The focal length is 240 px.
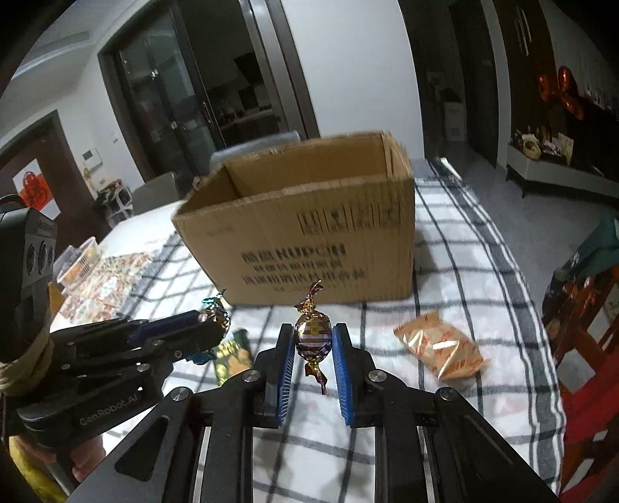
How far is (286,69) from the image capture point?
102.3 centimetres

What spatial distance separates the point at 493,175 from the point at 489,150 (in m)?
0.488

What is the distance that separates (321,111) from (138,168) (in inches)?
63.21

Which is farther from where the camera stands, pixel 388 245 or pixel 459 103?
pixel 459 103

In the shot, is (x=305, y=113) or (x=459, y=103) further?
(x=459, y=103)

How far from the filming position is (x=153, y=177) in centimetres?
168.2

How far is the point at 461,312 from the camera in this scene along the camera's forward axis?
0.222 metres

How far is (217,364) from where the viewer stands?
238 mm

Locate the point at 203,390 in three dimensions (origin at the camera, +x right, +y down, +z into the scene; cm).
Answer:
(-12.6, 14.2, 22.7)

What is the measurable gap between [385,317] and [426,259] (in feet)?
0.349

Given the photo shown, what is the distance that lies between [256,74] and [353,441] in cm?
398.1

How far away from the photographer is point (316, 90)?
1041 mm

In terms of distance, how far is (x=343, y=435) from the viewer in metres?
0.169

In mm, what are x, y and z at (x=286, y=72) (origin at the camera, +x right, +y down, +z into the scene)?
(-151, -1128, 1040)

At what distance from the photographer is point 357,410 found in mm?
67

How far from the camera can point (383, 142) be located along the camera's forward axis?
0.259 m

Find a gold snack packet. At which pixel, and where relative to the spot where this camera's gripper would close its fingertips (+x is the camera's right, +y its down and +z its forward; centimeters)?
(441, 344), offset (10.7, 2.9, 4.2)

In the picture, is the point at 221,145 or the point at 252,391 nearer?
the point at 252,391
